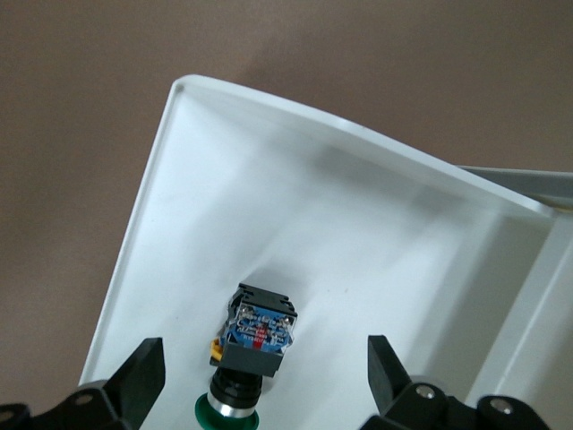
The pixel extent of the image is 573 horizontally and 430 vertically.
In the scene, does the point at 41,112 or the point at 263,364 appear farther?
the point at 41,112

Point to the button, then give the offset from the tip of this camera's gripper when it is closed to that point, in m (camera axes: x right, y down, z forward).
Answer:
[255,336], offset (-0.008, 0.007, 0.028)

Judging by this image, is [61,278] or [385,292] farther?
[61,278]

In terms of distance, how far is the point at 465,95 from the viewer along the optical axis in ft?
0.974

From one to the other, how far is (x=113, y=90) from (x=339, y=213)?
183 millimetres

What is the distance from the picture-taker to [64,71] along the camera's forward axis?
0.237 metres

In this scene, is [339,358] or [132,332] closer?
[132,332]

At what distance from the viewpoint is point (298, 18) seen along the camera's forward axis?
10.20 inches

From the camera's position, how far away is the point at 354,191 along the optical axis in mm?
212

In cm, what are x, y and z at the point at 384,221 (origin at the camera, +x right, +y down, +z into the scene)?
(6.1, 0.3, 22.2)

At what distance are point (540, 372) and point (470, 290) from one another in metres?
0.067

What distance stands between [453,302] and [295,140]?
153mm

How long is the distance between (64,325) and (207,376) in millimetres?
137

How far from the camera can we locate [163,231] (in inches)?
7.54

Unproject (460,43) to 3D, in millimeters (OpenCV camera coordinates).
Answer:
(144, -144, 287)

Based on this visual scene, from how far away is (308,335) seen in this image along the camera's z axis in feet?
0.754

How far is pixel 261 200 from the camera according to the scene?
0.201 metres

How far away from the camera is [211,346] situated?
0.206 m
